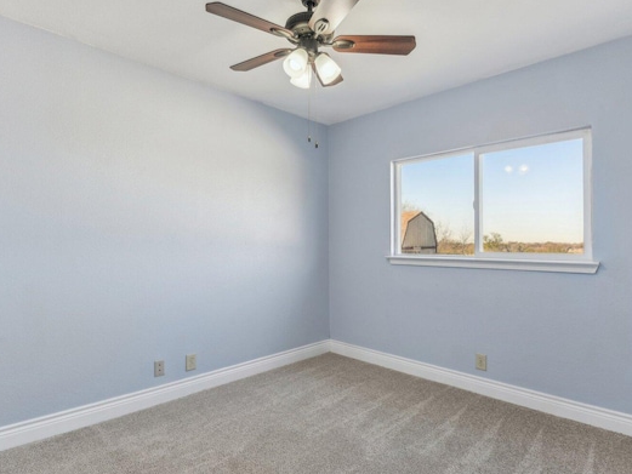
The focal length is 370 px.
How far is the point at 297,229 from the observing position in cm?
368

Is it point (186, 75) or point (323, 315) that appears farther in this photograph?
point (323, 315)

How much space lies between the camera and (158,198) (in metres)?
2.71

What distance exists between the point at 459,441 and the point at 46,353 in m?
2.51

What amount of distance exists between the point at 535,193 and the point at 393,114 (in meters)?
1.40

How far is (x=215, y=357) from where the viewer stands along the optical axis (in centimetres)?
299

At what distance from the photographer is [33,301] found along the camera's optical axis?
2.16 m

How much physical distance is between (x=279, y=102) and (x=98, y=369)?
2542 millimetres

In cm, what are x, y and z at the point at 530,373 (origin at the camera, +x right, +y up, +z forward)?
(151, -97, 260)

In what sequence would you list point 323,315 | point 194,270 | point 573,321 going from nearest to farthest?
point 573,321, point 194,270, point 323,315

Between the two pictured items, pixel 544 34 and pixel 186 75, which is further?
pixel 186 75

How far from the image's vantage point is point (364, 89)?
10.0ft

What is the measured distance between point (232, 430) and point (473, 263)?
2.11 meters

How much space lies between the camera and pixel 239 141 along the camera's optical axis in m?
3.21

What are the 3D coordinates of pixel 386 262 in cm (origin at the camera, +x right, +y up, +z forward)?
(66, -24, 349)

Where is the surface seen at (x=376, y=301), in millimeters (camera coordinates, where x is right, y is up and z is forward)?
(586, -623, 3563)

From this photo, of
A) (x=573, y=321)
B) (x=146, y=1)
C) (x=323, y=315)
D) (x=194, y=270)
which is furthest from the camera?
(x=323, y=315)

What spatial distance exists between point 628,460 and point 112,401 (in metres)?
3.06

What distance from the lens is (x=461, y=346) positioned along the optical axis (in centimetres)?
296

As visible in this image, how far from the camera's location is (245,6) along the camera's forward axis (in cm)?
199

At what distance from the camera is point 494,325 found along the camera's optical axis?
2.79 m

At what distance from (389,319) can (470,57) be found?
7.27ft

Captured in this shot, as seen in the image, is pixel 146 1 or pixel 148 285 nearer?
pixel 146 1
